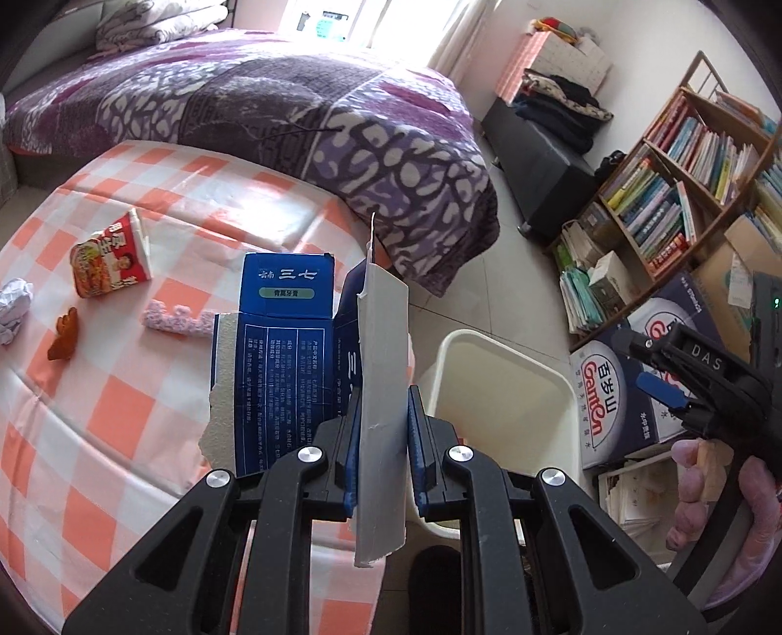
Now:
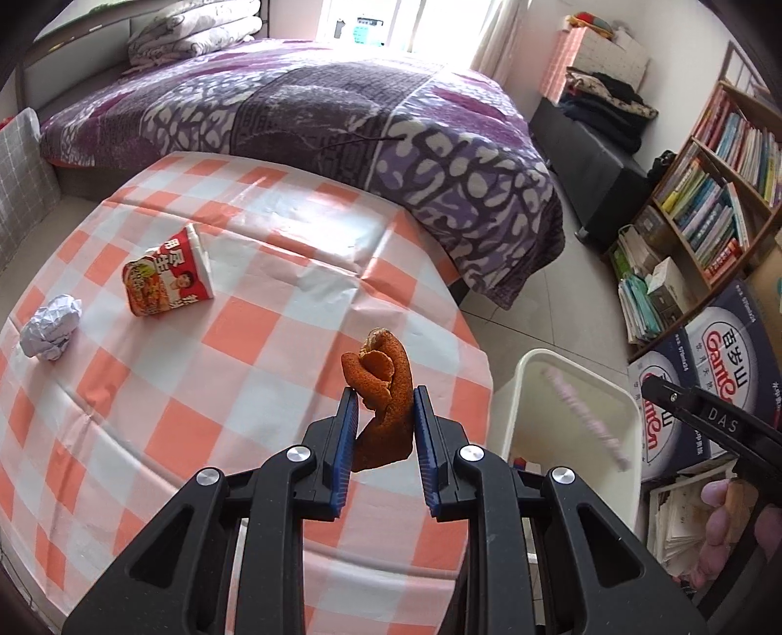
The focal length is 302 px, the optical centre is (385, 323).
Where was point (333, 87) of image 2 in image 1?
[281, 79]
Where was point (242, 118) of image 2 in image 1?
[192, 108]
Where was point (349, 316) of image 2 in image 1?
hidden
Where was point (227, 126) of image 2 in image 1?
[177, 116]
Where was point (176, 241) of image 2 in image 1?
[119, 224]
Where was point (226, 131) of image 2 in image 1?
[176, 120]
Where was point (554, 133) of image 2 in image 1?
[504, 131]
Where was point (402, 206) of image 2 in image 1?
[336, 195]
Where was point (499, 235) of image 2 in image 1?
[430, 222]
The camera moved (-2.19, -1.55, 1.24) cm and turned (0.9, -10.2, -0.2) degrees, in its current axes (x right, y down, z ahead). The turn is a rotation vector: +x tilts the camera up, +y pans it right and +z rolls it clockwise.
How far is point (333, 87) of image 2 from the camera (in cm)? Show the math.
In image 1: (281, 79)
Lens distortion: too large to triangulate
Depth: about 41.8 cm
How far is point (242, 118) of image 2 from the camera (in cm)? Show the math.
In image 1: (192, 108)
Lens distortion: too large to triangulate
Depth: about 37.5 cm
